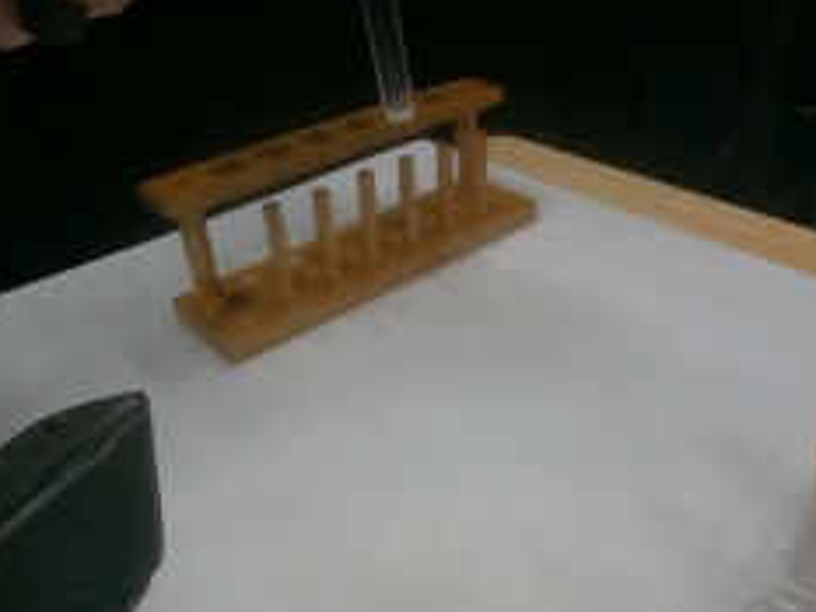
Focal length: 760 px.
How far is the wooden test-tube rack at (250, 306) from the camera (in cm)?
44.3
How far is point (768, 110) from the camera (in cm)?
145.4
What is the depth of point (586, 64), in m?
1.549
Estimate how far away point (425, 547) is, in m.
0.304
